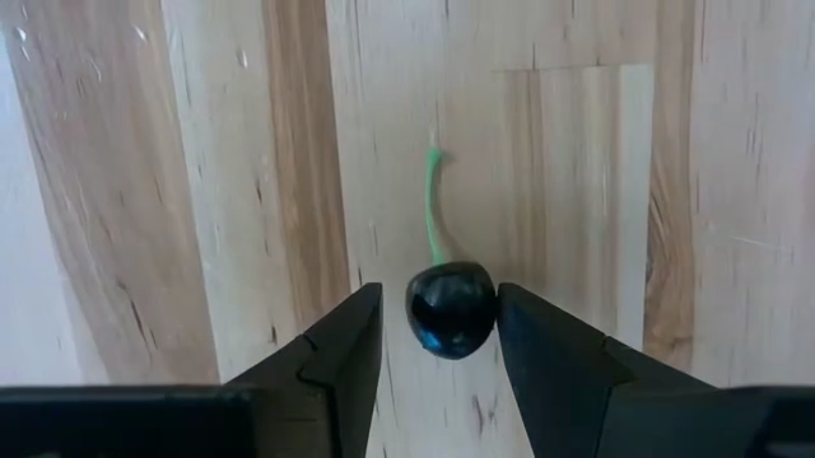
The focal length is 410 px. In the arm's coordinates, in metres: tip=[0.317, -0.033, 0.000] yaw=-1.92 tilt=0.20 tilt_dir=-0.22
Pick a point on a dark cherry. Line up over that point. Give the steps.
Dark cherry: pixel (448, 309)
Going straight down, the gripper lands at: (449, 304)
Error right in the image ≈ 0.000 m
Error up in the image ≈ 0.001 m
Image right, in the arm's axes = (cos(yaw), sin(yaw)) = (cos(-1.92), sin(-1.92)) = (-0.342, -0.940)
Image up, in the arm's axes = (-sin(yaw), cos(yaw)) = (0.940, -0.342)
Move = error right × image right + error up × image up = 0.000 × (-0.342, -0.940) + 0.001 × (0.940, -0.342) = (0.001, 0.000) m
Goal = tip + move = (0.317, -0.033) + (0.001, 0.000) = (0.318, -0.033) m
Length of the move = √(0.001² + 0.000²) = 0.001 m
Lined up to begin with (within 0.02 m)? 0.001 < 0.02, so yes
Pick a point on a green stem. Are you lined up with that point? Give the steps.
Green stem: pixel (431, 204)
Going straight down, the gripper lands at: (449, 304)
Error right in the image ≈ -0.004 m
Error up in the image ≈ 0.026 m
Image right, in the arm's axes = (cos(yaw), sin(yaw)) = (cos(-1.92), sin(-1.92)) = (-0.342, -0.940)
Image up, in the arm's axes = (-sin(yaw), cos(yaw)) = (0.940, -0.342)
Move = error right × image right + error up × image up = -0.004 × (-0.342, -0.940) + 0.026 × (0.940, -0.342) = (0.026, -0.005) m
Goal = tip + move = (0.317, -0.033) + (0.026, -0.005) = (0.343, -0.038) m
Length of the move = √(0.026² + (-0.005)²) = 0.026 m
Lined up (within 0.02 m)? 0.026 ≥ 0.02, so no
